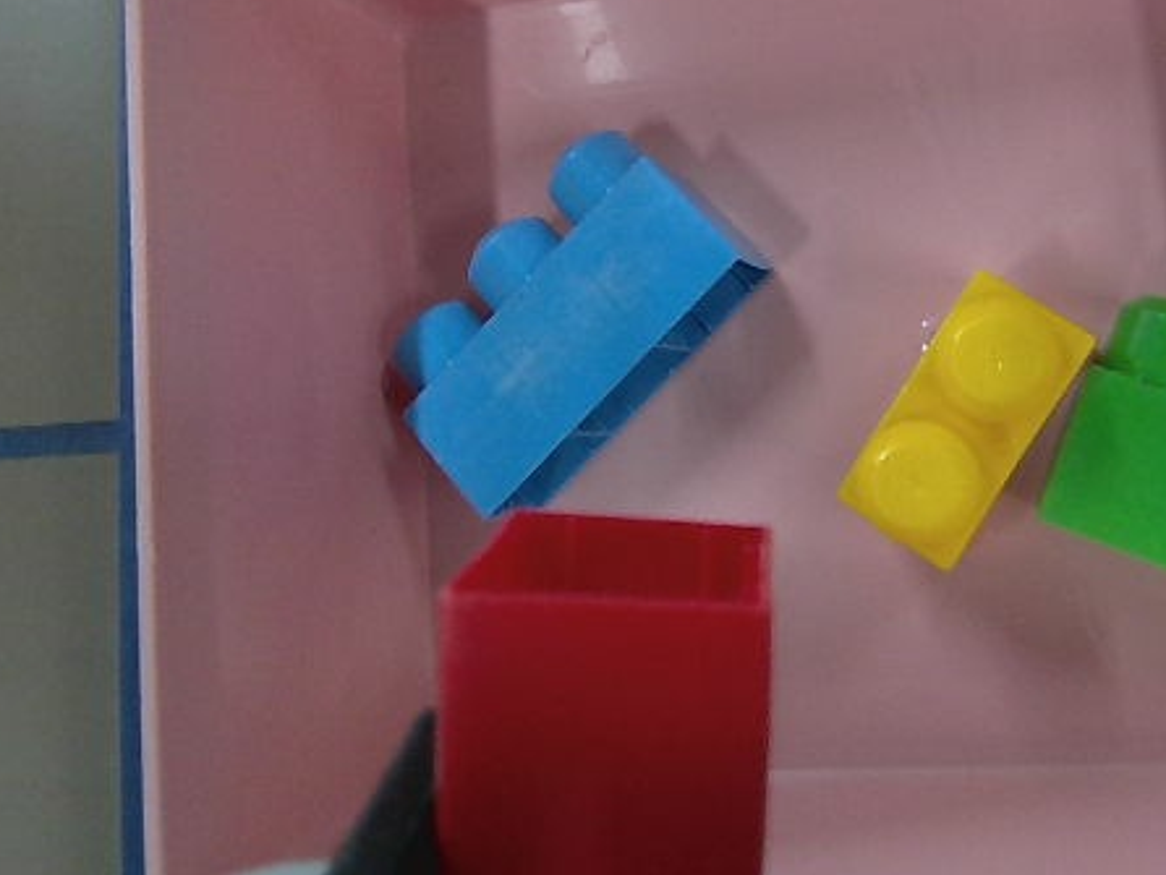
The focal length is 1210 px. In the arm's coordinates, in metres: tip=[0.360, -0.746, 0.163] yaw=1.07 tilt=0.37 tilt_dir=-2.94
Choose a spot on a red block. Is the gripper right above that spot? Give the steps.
Red block: pixel (599, 711)
Spot straight below the gripper: (848, 733)
Gap right in the image ≈ -0.015 m
Gap up in the image ≈ 0.010 m
Image right, in the arm's axes = (cos(yaw), sin(yaw)) = (cos(1.07), sin(1.07)) = (0.480, 0.877)
Image up, in the arm's axes = (-sin(yaw), cos(yaw)) = (-0.877, 0.480)
Move = gap right · image right + gap up · image up = -0.015 · (0.480, 0.877) + 0.010 · (-0.877, 0.480) = (-0.016, -0.008) m
Goal = tip + move = (0.360, -0.746) + (-0.016, -0.008) = (0.344, -0.754) m
Length of the move = √((-0.016)² + (-0.008)²) = 0.018 m
Lined up (within 0.02 m)? 0.018 < 0.02, so yes
